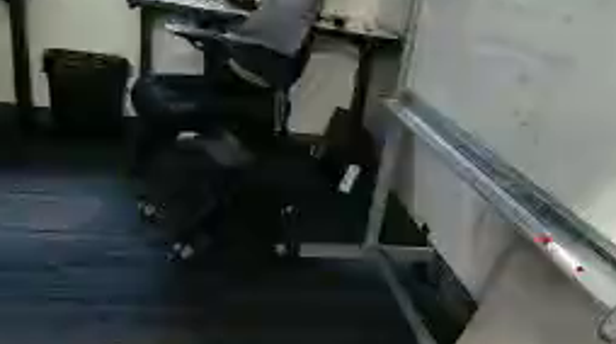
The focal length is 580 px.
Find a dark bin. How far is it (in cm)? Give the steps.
Pixel: (88, 83)
Opposite edges: (87, 54), (87, 136)
Span in the image = 136 - 54 = 82 px
Actual span: about 39.7 cm
Distance = focal length * actual span / span in the image = 580 * 39.7 / 82 = 280.8 cm
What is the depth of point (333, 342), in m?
1.79
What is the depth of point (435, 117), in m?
1.69
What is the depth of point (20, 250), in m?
1.93
